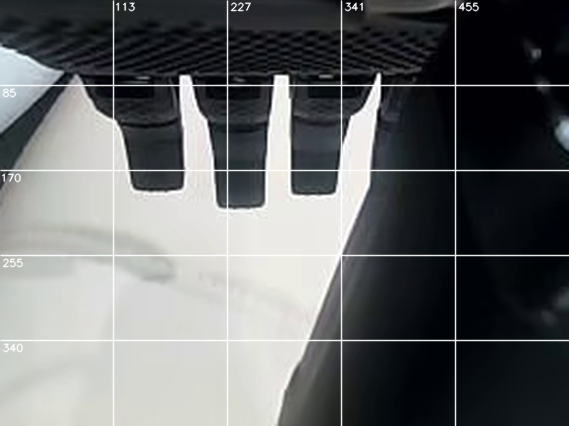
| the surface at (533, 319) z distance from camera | 6.0 cm |
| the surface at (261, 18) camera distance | 7.0 cm |
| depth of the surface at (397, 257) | 7.1 cm |
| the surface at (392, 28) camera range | 7.5 cm |
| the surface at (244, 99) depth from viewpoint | 12.2 cm |
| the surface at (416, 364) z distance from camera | 7.0 cm |
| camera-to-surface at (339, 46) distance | 8.1 cm |
